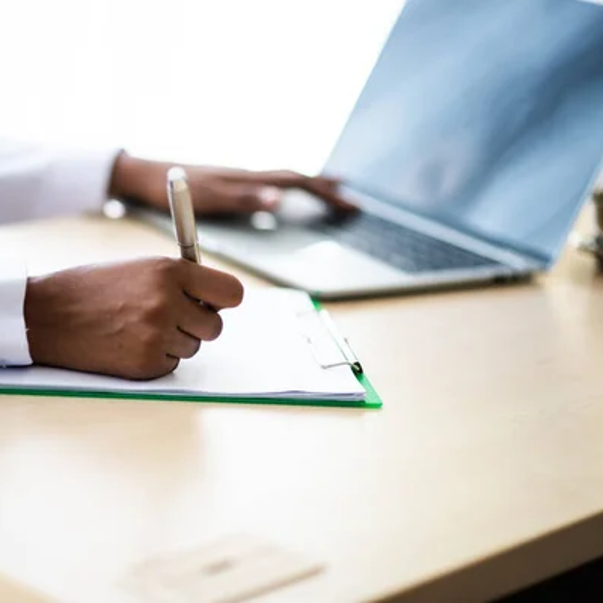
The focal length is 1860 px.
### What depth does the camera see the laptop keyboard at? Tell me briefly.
The z-distance from the camera to the laptop keyboard is 1.420 m.

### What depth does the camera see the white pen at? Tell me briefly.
The z-distance from the camera to the white pen is 1.144 m.

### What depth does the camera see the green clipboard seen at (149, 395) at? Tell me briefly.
The z-distance from the camera to the green clipboard seen at (149, 395) is 1.106 m.

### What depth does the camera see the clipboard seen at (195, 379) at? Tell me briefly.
The z-distance from the camera to the clipboard seen at (195, 379) is 1.129 m.

